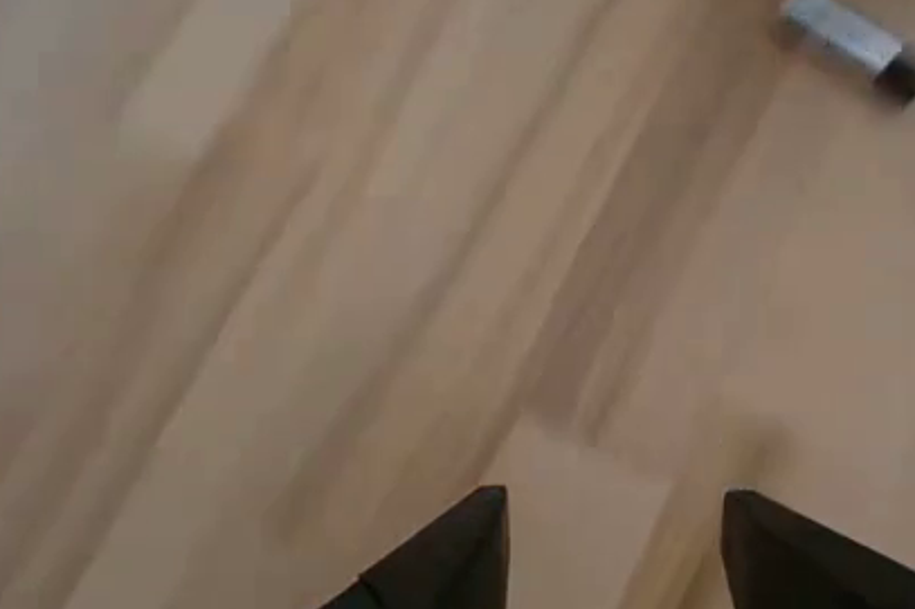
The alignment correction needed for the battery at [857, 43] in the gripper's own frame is 7cm right and 8cm up.
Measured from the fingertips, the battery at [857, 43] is 16cm away.
